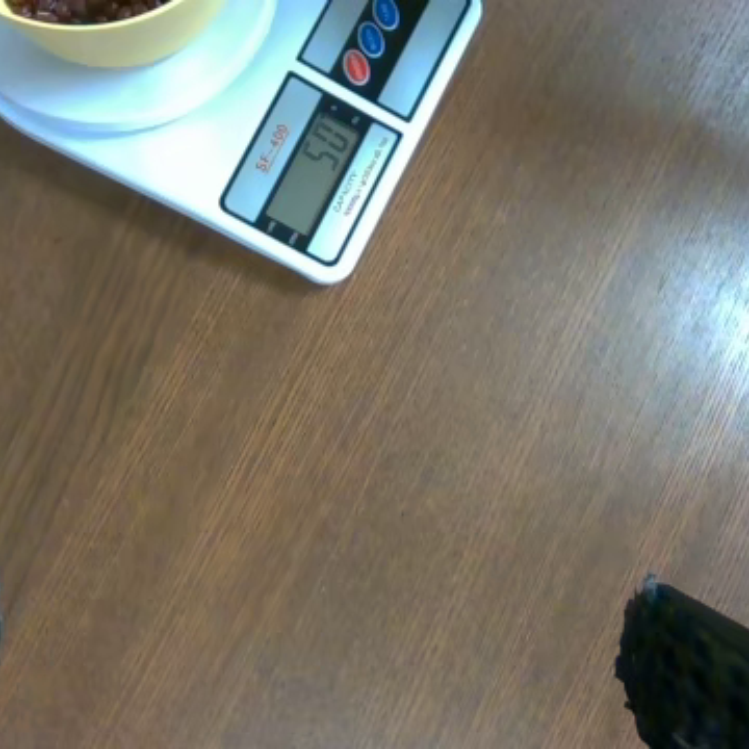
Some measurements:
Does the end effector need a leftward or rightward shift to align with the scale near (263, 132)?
It's left for the scale near (263, 132).

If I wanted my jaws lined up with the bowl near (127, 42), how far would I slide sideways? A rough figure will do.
For the bowl near (127, 42): 7 centimetres left.

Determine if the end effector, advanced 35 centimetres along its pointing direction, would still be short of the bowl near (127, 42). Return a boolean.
False

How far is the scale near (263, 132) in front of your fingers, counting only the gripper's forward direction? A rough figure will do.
That'd be 23 centimetres.

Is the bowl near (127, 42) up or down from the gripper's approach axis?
Shift up.

